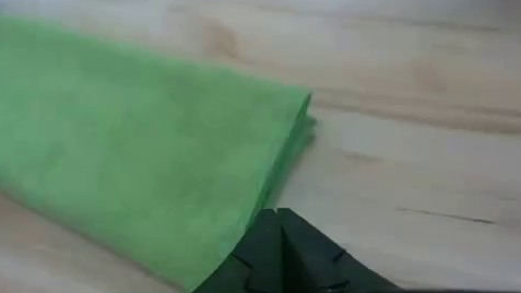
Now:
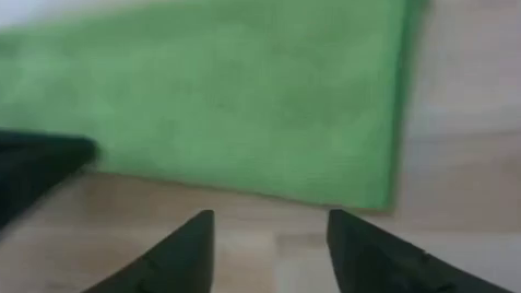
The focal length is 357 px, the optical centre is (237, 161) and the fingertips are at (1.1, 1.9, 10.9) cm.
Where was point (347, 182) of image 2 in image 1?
[195, 264]
